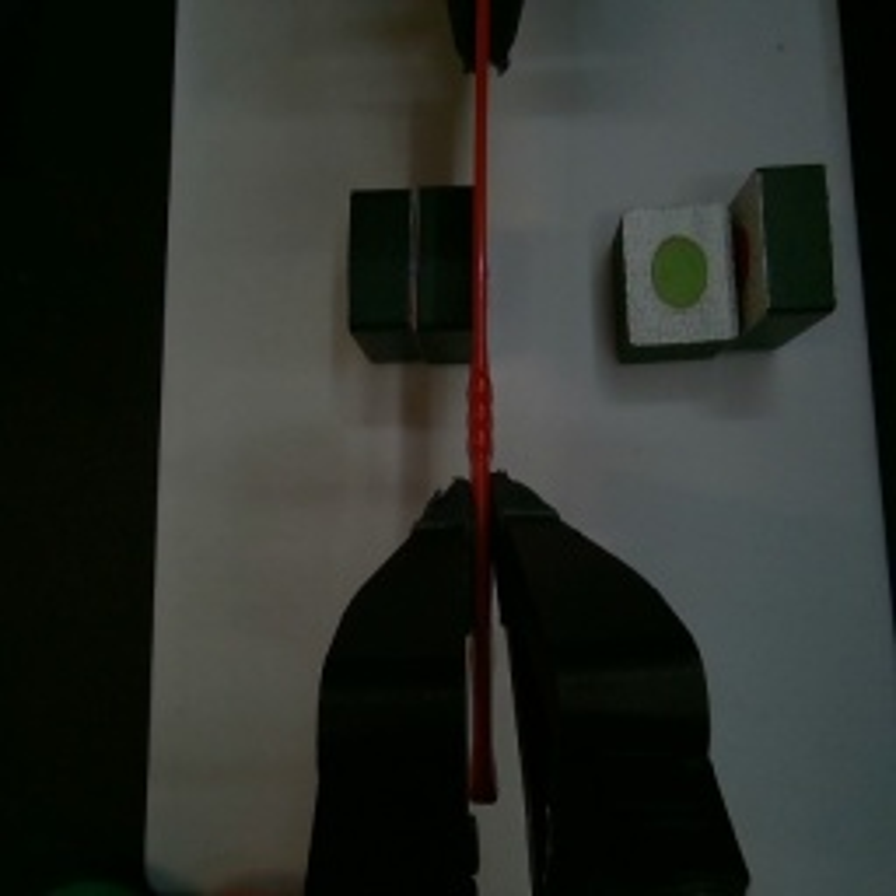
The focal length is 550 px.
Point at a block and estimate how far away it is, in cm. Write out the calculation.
Position in the image: (677, 299)
Opposite edges: (616, 287), (732, 279)
Size in pixels = √((732 − 616)² + (287 − 279)²) = 116 px
True size ≈ 3.9 cm
Distance from the camera = focal length × true size ÷ size in pixels = 550 × 3.9 ÷ 116 = 18.5 cm
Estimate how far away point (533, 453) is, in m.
0.211
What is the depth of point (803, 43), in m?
0.217
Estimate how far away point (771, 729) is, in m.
0.196
